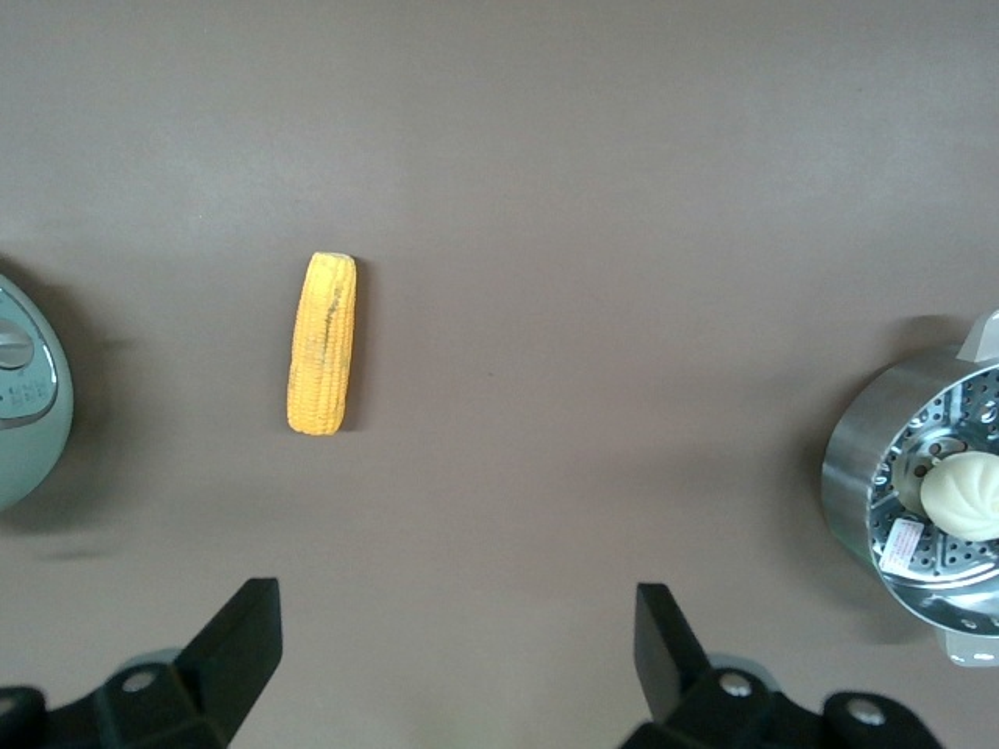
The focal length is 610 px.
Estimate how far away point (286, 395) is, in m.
0.55
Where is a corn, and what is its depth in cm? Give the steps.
Location: (323, 320)
Opposite edges: (312, 435), (331, 253)
Apparent size = √((331 - 312)² + (435 - 253)²) = 183 px
Real size ≈ 15.2 cm
Depth = focal length · real size / apparent size = 610 · 15.2 / 183 = 50.7 cm
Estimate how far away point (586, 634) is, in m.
0.59
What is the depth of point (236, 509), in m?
0.57
